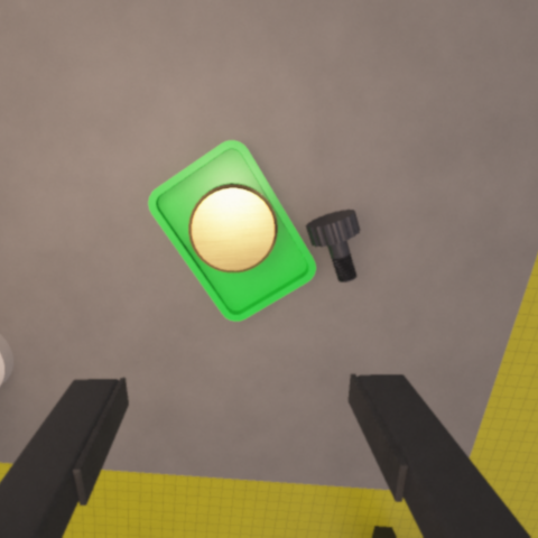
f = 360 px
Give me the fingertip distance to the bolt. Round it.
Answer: About 25 cm
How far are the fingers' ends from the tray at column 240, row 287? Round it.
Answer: About 28 cm
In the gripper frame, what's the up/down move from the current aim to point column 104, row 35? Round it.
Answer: Up 17 cm
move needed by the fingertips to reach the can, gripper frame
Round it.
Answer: Left 0 cm, up 0 cm, forward 24 cm
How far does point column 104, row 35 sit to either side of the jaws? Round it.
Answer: Left 12 cm
